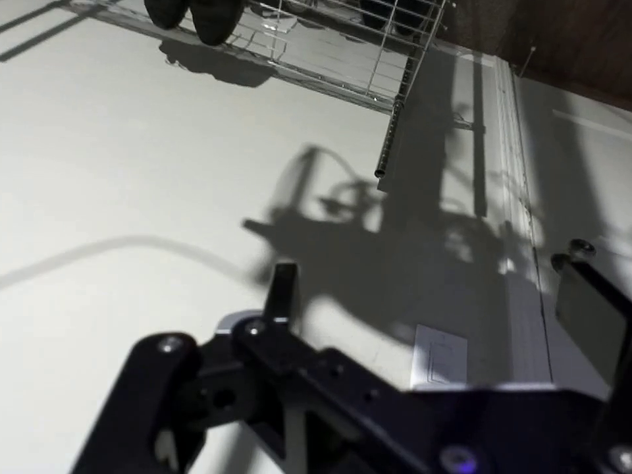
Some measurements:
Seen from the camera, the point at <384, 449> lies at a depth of 2.9 in.
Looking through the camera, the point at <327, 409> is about 3.3 in away.
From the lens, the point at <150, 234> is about 30.2 in away.
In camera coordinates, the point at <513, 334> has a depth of 29.8 in.
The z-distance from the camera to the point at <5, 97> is 37.0 in.
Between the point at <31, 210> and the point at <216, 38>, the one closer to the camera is the point at <31, 210>.
